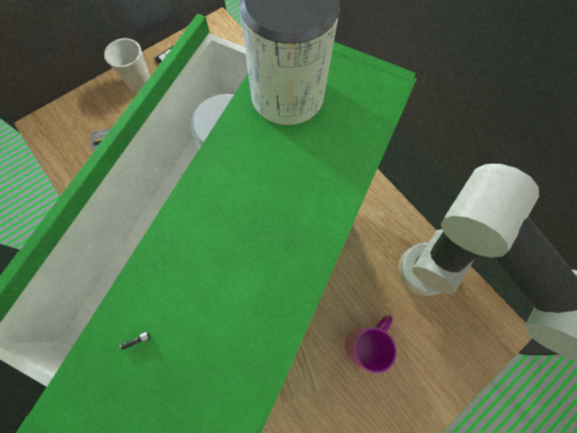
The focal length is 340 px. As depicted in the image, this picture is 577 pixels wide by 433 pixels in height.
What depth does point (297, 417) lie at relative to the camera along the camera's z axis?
0.622m

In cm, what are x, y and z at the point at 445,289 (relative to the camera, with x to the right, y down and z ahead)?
(27.7, 12.8, 59.8)

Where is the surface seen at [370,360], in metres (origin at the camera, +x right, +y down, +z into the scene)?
(0.158, 0.276, 0.650)

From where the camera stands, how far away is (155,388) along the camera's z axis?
0.263 meters

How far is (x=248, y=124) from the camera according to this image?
1.114 ft

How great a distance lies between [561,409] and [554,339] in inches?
57.27

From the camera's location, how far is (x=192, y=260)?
0.296 m

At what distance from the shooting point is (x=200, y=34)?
0.408 m

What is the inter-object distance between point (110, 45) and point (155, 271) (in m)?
0.696

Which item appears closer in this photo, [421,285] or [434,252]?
[434,252]

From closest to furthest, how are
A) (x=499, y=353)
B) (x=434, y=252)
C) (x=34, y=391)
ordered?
(x=434, y=252), (x=499, y=353), (x=34, y=391)

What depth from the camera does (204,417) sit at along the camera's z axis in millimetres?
258

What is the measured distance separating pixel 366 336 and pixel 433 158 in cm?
39.3

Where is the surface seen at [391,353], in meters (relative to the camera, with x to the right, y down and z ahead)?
(0.179, 0.237, 0.589)

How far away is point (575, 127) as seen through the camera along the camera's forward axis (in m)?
0.452

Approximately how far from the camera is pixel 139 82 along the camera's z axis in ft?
2.637

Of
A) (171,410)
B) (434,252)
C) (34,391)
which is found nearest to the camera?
(171,410)

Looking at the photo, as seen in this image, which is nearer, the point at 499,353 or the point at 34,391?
the point at 499,353

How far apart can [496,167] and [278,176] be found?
28.2 cm

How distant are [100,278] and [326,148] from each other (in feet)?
1.034

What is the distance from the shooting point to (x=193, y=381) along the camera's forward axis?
265mm

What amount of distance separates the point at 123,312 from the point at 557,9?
0.558m
